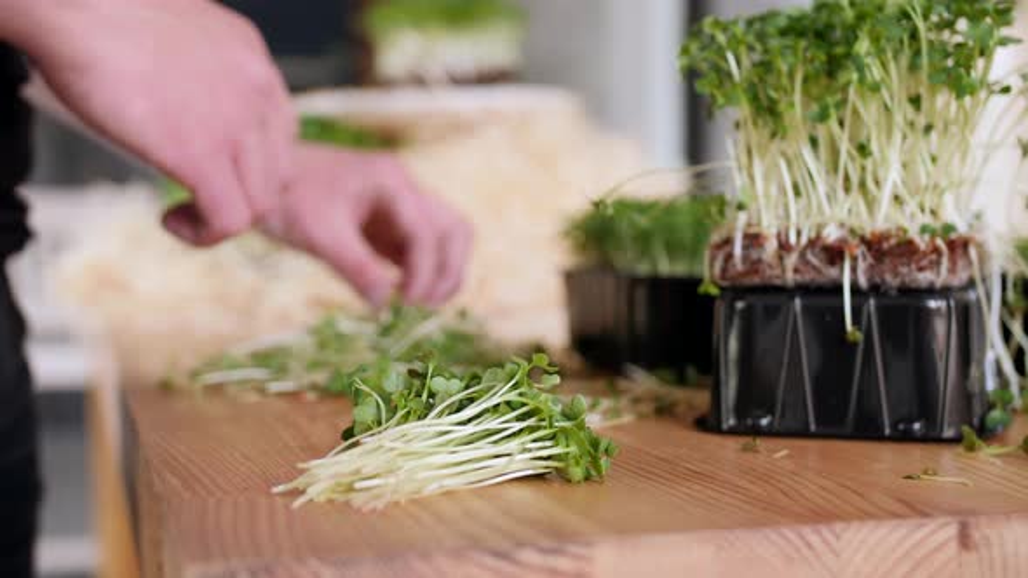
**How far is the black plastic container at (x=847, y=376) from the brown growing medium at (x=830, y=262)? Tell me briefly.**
Roughly 4.0 centimeters in a straight line.

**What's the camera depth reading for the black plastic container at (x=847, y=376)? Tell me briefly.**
70.6 centimeters from the camera.

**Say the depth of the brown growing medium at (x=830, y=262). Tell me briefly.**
It's about 71.0 centimeters away.

